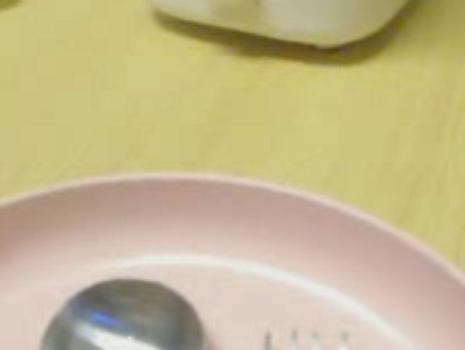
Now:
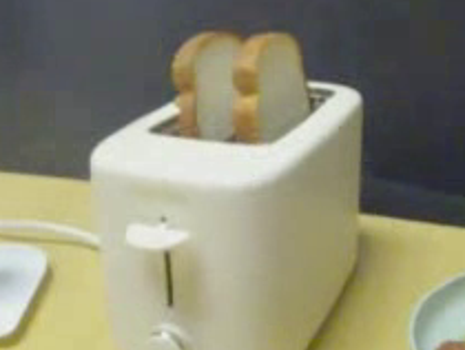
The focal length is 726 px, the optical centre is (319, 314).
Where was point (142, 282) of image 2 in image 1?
out of view
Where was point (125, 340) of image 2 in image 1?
out of view
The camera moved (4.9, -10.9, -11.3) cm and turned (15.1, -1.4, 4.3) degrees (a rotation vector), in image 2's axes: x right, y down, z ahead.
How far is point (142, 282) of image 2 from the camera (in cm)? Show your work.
Same point in image 1: out of view, so can't triangulate
Estimated depth ≈ 42.9 cm
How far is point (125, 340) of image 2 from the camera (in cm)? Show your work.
Same point in image 1: out of view, so can't triangulate
Estimated depth ≈ 46.8 cm
